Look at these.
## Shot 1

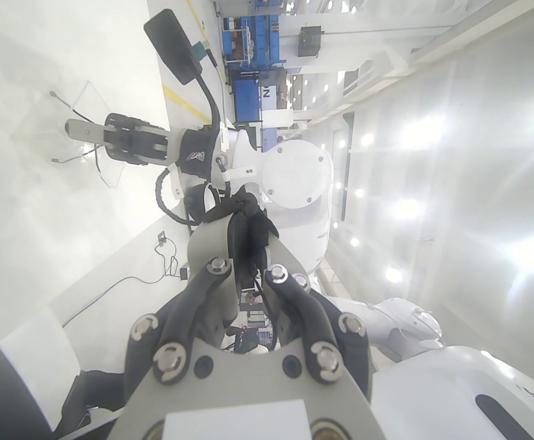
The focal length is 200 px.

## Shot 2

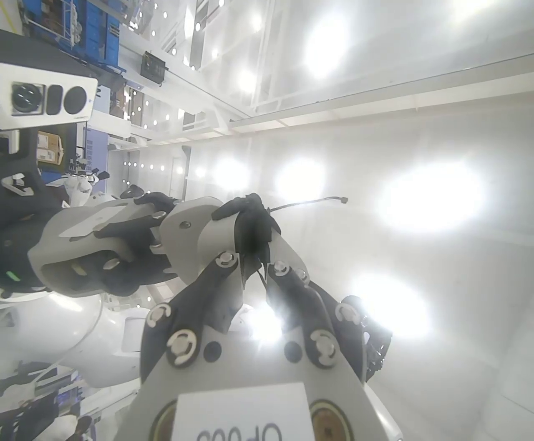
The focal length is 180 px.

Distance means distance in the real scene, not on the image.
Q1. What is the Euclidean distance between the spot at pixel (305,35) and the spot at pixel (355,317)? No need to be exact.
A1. Just about 5.9 metres.

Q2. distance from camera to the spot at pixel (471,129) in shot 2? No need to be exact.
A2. That's 3.2 metres.

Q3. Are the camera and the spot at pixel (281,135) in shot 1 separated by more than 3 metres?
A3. yes

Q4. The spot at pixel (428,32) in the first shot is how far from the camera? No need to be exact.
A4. Looks like 4.2 metres.

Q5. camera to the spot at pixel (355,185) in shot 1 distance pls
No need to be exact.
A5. Maybe 5.9 metres.

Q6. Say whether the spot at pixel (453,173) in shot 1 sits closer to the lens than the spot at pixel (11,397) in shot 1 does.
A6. no

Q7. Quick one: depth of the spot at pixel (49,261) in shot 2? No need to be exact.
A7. Roughly 0.1 metres from the viewpoint.

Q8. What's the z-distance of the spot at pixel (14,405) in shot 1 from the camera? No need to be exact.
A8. 0.4 metres from the camera.

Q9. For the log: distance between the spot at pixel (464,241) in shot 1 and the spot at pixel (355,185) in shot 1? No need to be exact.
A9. Around 2.6 metres, point to point.

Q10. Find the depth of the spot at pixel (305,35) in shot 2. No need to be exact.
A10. The depth is 4.1 metres.

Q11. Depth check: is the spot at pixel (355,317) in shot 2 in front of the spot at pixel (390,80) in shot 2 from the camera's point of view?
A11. yes

